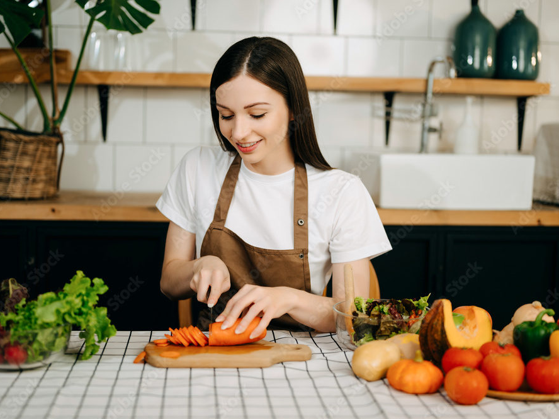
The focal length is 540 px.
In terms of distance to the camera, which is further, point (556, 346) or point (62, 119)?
point (62, 119)

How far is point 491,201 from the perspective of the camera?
2.12 meters

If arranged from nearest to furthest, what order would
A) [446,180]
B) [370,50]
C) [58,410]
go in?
[58,410], [446,180], [370,50]

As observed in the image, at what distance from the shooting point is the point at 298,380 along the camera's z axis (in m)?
0.87

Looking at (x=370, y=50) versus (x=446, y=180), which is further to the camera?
(x=370, y=50)

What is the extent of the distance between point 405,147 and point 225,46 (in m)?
0.96

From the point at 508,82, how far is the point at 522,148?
37 cm

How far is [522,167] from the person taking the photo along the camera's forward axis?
211 centimetres

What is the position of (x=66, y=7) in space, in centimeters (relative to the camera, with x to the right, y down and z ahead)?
(-94, -90, 237)

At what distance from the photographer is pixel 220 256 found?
1462 mm

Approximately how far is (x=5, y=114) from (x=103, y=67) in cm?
51

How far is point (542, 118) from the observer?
2.62 m

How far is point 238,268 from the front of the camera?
57.1 inches

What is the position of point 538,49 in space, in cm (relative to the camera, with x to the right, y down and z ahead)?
(117, -72, 248)

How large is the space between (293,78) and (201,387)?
786 mm

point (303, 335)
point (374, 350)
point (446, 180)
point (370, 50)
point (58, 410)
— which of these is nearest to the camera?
point (58, 410)

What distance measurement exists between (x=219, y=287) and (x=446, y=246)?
4.34ft

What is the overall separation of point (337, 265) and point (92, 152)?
1511mm

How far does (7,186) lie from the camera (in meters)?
1.97

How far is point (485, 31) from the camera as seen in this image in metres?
2.40

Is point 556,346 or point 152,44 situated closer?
point 556,346

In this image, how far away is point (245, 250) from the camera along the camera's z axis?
1.46m

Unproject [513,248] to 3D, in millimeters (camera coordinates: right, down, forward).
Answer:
(934, 157, 2180)
